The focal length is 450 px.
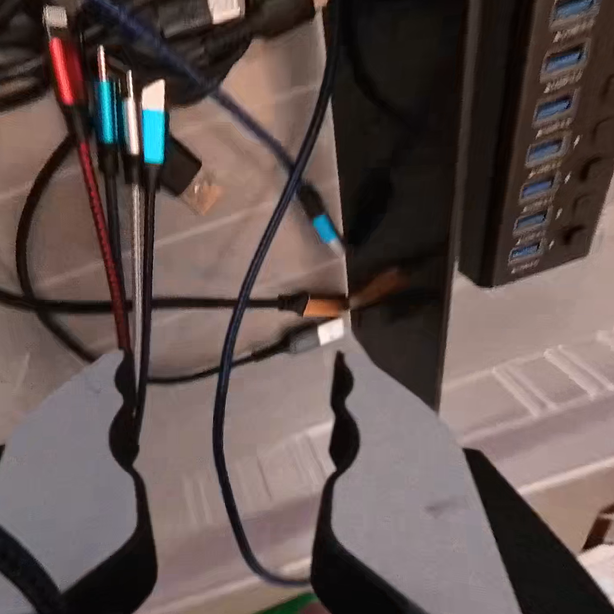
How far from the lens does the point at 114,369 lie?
0.106 m

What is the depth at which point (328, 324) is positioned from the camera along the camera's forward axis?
0.218m

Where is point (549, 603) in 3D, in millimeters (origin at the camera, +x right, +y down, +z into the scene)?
(34, 42, 63)

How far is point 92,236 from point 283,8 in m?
0.095

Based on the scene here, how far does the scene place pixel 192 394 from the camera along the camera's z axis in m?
0.215

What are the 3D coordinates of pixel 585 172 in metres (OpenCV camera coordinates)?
(0.100, -0.046, 0.198)

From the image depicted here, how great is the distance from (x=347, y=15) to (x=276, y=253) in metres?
0.083

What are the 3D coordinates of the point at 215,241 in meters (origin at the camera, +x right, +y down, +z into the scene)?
(-0.039, -0.025, 0.185)

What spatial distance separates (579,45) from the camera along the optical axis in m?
0.171

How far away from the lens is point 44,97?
0.141 m

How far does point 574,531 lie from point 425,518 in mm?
472

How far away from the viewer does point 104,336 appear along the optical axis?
18.8cm

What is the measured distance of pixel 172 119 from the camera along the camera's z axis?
15.8 centimetres

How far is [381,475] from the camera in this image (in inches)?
3.27

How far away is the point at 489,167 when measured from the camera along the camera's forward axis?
0.190m
